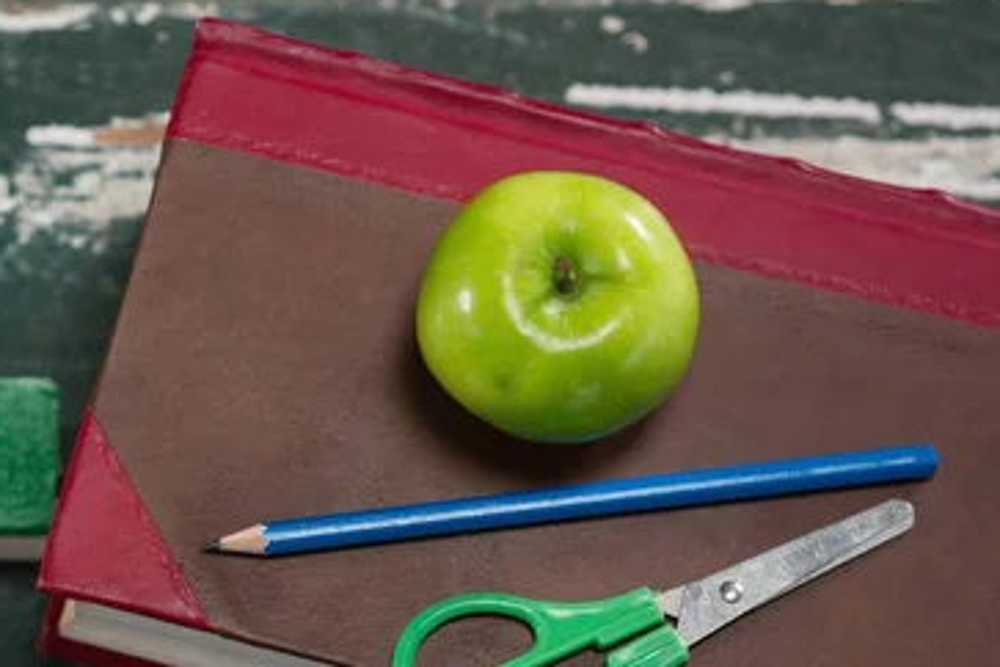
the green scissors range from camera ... 63cm.
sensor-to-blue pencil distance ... 64cm.
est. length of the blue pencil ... 17cm.
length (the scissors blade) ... 6cm.
